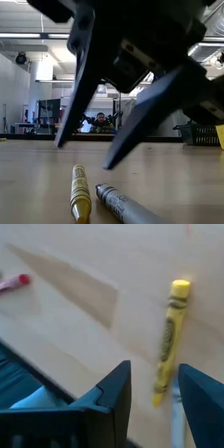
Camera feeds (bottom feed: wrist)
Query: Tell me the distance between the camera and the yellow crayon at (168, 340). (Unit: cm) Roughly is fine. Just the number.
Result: 12
